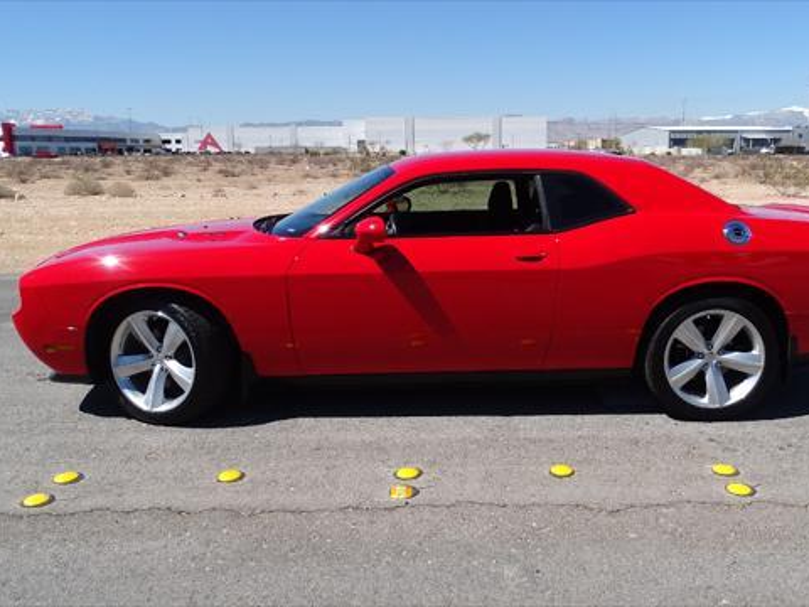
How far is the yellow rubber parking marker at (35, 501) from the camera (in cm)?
361.3
